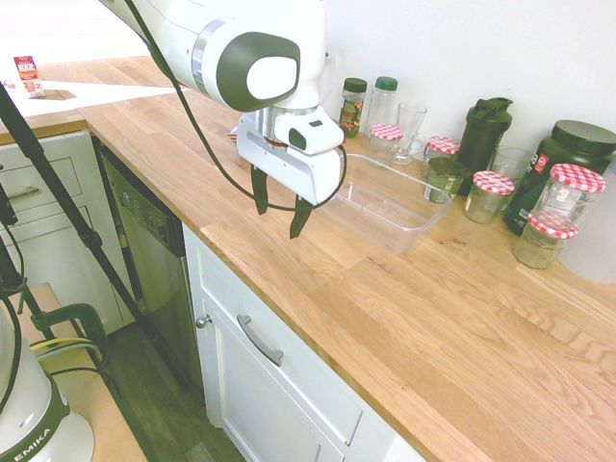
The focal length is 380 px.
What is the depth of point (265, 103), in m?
0.426
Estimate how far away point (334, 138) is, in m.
0.502
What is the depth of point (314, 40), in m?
0.451
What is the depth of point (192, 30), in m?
0.415
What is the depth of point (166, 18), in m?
0.425
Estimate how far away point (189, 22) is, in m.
0.422
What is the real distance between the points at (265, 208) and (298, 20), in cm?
32.0
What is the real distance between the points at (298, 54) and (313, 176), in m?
0.156
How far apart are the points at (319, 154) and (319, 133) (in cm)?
2.7
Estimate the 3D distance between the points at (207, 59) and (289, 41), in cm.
9.2
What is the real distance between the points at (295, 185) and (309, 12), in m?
0.220
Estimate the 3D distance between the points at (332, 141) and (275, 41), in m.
0.146
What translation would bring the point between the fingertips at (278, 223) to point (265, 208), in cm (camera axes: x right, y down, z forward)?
-2.5, -2.8, 1.7
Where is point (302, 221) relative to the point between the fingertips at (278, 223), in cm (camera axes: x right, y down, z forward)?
4.2, -0.2, -4.7
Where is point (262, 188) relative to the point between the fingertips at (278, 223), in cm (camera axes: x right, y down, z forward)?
-2.7, -6.0, -1.5
